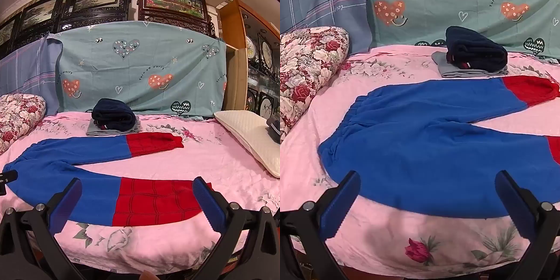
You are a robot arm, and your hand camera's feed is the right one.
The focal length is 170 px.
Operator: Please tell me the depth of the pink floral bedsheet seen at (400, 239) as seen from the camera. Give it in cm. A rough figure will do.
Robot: It's roughly 17 centimeters from the lens.
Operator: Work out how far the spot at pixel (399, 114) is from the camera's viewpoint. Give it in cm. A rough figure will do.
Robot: Around 33 centimeters.
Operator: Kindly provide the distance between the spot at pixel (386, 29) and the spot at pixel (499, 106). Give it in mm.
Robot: roughly 634 millimeters
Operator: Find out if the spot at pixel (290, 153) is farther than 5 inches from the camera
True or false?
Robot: true
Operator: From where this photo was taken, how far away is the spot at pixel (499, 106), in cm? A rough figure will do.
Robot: About 35 centimeters from the camera.
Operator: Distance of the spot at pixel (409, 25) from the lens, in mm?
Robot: Somewhere near 618 millimeters.
